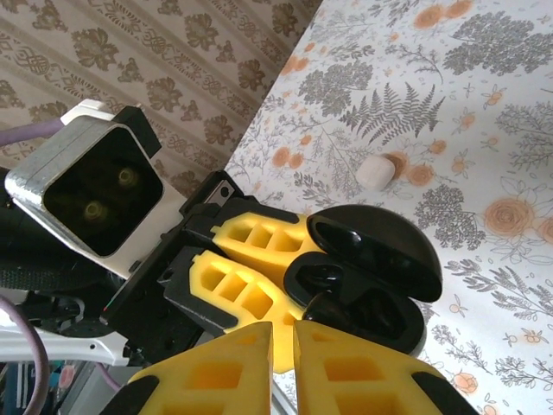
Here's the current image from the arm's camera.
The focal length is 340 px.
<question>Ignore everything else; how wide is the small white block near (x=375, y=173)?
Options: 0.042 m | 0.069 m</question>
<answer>0.042 m</answer>
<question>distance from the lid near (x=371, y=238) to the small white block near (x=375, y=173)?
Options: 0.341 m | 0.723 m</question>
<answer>0.341 m</answer>
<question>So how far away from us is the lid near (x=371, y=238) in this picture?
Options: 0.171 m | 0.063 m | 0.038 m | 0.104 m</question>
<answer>0.104 m</answer>
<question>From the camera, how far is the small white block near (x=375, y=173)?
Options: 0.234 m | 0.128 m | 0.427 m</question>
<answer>0.427 m</answer>
